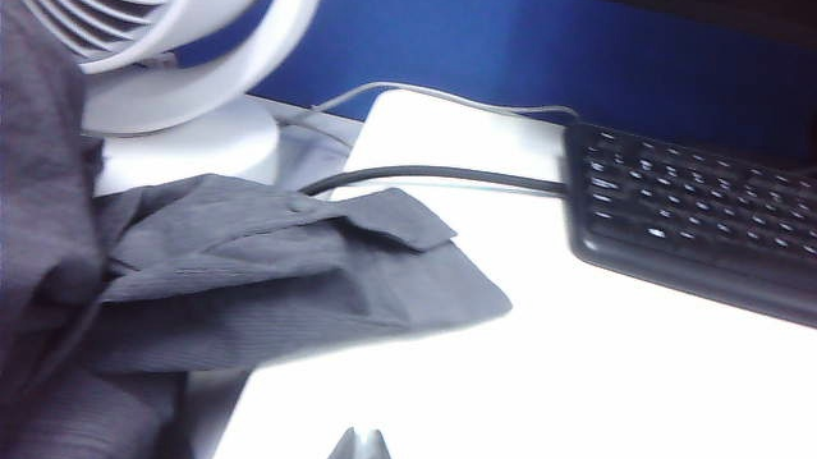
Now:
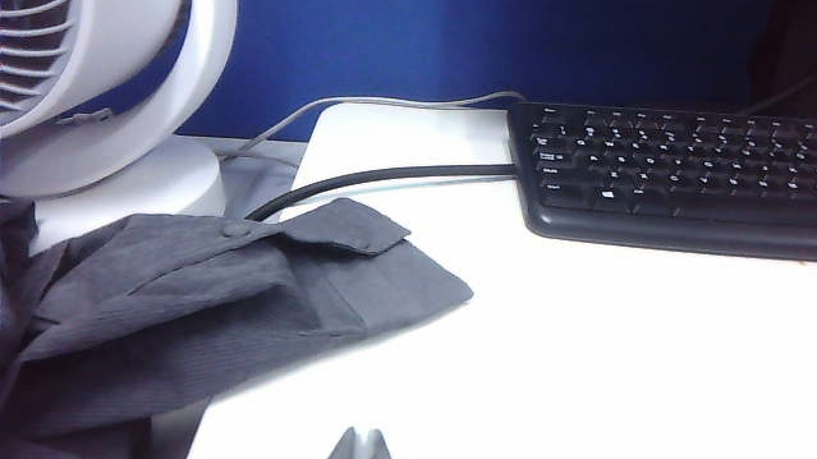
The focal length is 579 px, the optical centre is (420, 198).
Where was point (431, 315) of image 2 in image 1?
[470, 320]
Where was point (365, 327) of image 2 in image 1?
[409, 322]
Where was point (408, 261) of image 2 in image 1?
[453, 263]
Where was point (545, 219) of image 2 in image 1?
[589, 245]
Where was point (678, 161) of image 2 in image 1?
[727, 211]
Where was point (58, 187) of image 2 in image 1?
[127, 127]
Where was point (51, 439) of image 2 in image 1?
[112, 377]
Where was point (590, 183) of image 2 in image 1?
[638, 217]
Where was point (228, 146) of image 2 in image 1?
[284, 112]
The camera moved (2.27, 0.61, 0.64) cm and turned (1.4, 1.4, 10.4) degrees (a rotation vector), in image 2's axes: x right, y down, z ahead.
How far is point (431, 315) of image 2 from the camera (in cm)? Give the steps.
Match in image 1: (470, 320)
Lens distortion: small
With the camera's turn undone = (470, 320) rotated by (-1.4, -1.4, -10.4) degrees = (479, 325)
Parallax in x = 479 - 431 = 48 px
Pixels from centre = 479 - 420 = 59 px
Depth = (focal length · move right - pixels from centre · move ahead) / parallax = (579 · 2.27 - 59 · 0.64) / 48 = (1314.33 - 37.76) / 48 = 1276.57 / 48 = 26.6 cm
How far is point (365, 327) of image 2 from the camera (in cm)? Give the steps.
Match in image 1: (409, 322)
Lens distortion: small
With the camera's turn undone = (409, 322) rotated by (-1.4, -1.4, -10.4) degrees = (419, 338)
Parallax in x = 419 - 365 = 54 px
Pixels from centre = 419 - 420 = -1 px
Depth = (focal length · move right - pixels from centre · move ahead) / parallax = (579 · 2.27 - (-1) · 0.64) / 54 = (1314.33 - (-0.64)) / 54 = 1314.97 / 54 = 24.4 cm
